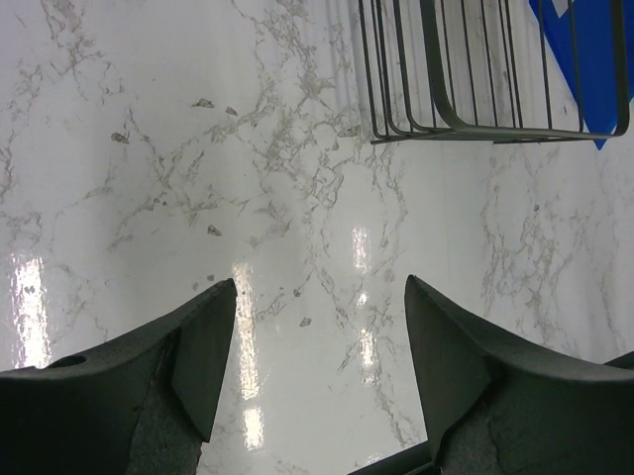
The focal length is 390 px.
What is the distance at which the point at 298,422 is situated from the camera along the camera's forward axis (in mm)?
312

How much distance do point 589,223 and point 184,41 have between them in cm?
55.7

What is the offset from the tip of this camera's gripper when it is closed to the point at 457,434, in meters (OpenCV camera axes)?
(0.034, 0.028, -0.057)

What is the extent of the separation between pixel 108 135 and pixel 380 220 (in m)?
0.225

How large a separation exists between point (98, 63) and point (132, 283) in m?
0.143

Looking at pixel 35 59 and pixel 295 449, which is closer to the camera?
pixel 35 59

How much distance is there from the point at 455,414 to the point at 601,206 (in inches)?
23.67

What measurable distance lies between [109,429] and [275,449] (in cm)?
27.5

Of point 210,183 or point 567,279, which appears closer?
point 210,183

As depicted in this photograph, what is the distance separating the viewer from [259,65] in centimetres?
29.9

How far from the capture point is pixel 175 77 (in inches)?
10.55

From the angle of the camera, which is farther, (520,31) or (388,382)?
(520,31)

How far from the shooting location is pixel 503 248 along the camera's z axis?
0.444 m

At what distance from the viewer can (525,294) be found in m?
0.463

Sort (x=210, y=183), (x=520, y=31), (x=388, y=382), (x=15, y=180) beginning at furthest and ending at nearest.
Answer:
1. (x=520, y=31)
2. (x=388, y=382)
3. (x=210, y=183)
4. (x=15, y=180)

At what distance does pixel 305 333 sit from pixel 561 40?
1.647ft

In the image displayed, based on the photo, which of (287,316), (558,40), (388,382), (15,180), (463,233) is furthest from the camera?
(558,40)

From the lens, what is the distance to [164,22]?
0.869 feet

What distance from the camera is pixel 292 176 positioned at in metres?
0.312

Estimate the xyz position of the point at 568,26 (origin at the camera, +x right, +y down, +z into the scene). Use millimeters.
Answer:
(322, -279, 503)

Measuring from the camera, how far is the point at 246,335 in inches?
11.47

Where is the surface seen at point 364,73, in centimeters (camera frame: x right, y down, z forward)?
(3.7, -14.9, 34.8)

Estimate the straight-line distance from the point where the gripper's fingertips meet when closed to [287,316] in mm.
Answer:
167

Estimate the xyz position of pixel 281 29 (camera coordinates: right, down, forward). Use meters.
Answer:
(-0.033, -0.168, 0.308)

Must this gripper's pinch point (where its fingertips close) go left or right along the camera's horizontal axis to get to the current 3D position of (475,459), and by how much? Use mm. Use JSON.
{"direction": "right", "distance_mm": 34}

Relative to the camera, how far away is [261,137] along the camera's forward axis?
0.981 feet

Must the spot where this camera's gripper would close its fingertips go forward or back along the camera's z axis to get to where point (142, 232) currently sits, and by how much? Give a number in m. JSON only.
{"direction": "forward", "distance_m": 0.107}
